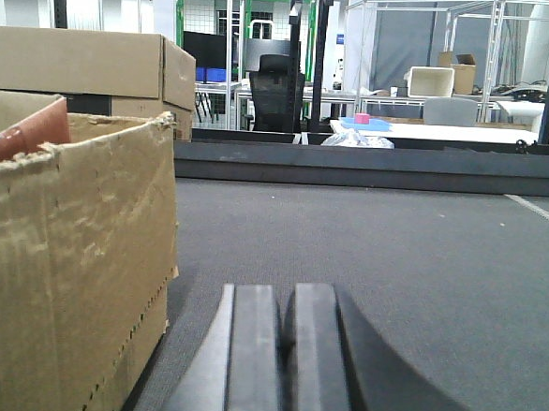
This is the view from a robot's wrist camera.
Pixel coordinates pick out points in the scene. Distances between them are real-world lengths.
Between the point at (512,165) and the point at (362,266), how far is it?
59.3cm.
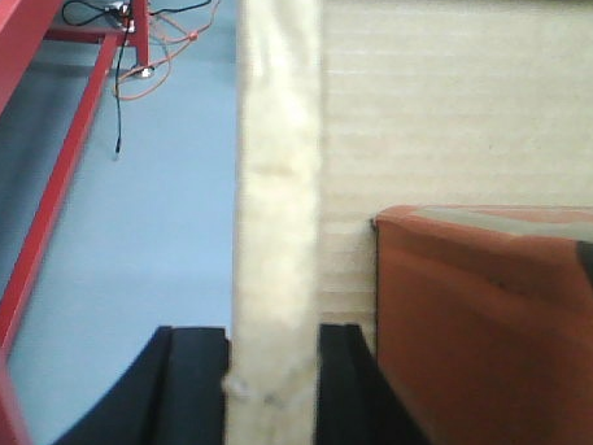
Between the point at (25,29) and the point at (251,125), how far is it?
91.9cm.
